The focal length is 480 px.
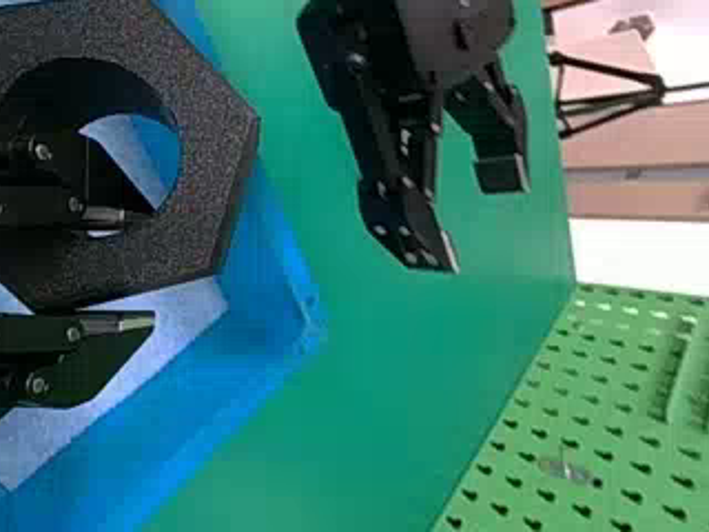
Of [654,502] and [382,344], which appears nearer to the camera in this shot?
[382,344]

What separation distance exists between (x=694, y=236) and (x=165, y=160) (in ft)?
4.508

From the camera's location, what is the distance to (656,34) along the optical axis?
2.209 m

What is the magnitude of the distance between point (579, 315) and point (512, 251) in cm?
29.0

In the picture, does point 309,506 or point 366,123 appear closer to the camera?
point 366,123

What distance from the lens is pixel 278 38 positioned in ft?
1.386

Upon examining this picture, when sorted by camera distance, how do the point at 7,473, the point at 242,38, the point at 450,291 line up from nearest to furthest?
1. the point at 7,473
2. the point at 242,38
3. the point at 450,291

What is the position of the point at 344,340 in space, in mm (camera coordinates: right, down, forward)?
(-11, 81, 525)

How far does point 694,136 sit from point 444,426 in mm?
1573

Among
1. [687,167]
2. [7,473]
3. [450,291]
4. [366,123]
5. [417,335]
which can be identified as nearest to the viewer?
[366,123]

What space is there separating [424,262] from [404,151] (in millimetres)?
50

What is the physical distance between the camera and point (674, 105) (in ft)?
5.612

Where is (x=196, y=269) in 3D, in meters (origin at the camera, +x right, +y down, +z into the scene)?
(-0.046, 0.001, 0.139)

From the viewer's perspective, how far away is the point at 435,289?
64.7cm

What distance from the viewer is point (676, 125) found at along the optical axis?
66.45 inches

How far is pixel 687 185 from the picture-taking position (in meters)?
1.477

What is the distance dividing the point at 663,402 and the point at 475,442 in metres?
0.304

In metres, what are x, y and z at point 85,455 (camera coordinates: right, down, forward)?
(-0.171, 0.120, 0.297)

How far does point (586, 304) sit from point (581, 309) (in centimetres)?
2.4

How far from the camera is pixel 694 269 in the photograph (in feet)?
3.771

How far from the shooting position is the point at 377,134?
183 mm

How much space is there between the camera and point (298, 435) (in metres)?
0.490

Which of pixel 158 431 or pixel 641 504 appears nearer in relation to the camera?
pixel 158 431
